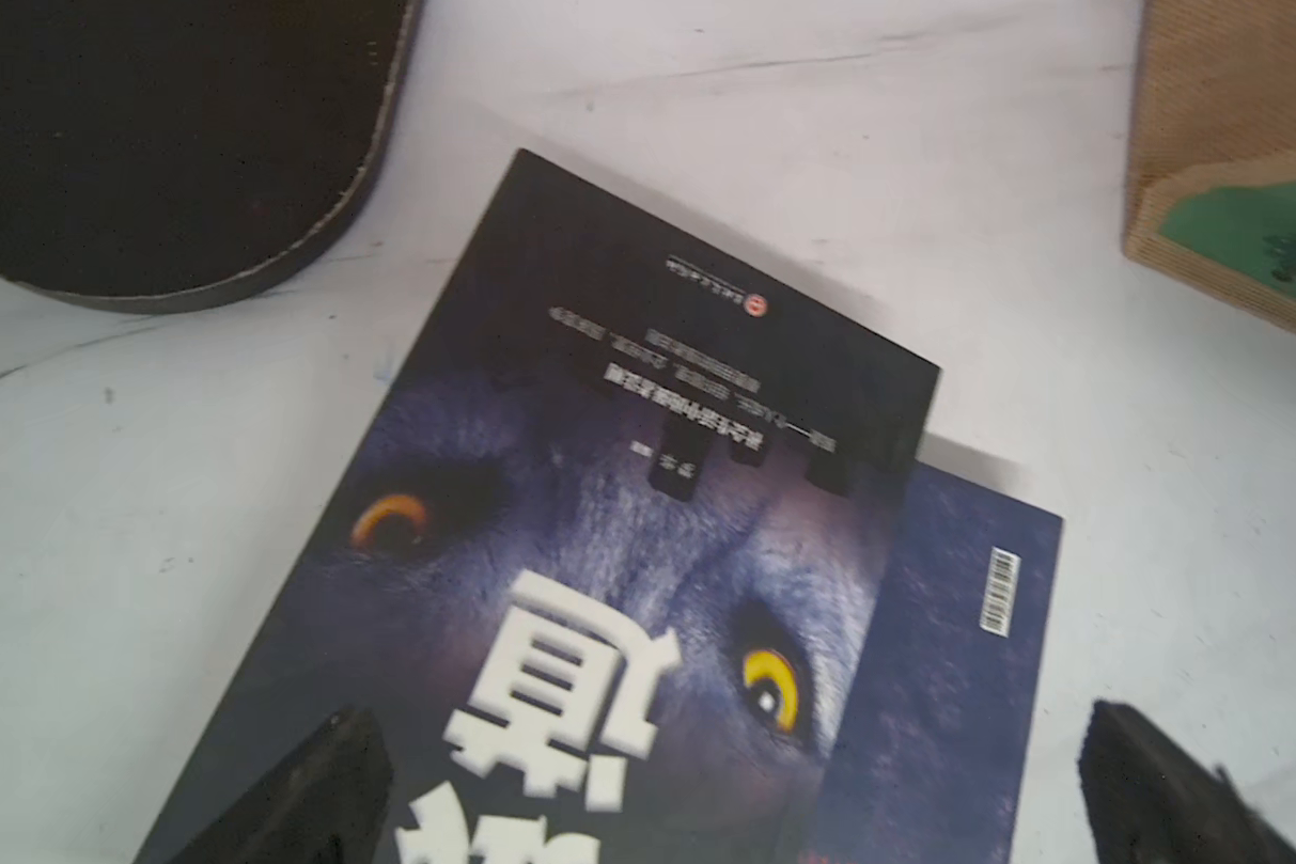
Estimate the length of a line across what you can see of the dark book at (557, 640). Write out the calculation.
True size: about 14.2 cm
Opposite edges: (324, 516), (820, 781)
Apparent size = sqrt((820 - 324)^2 + (781 - 516)^2) = 562 px
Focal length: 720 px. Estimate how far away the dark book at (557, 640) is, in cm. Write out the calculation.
Depth = focal length * true size / apparent size = 720 * 14.2 / 562 = 18.2 cm
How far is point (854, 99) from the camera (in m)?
0.28
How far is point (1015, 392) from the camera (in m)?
0.28
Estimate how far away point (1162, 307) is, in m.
0.32
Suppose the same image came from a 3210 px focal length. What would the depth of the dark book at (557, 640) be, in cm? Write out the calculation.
Depth = focal length * true size / apparent size = 3210 * 14.2 / 562 = 81.1 cm
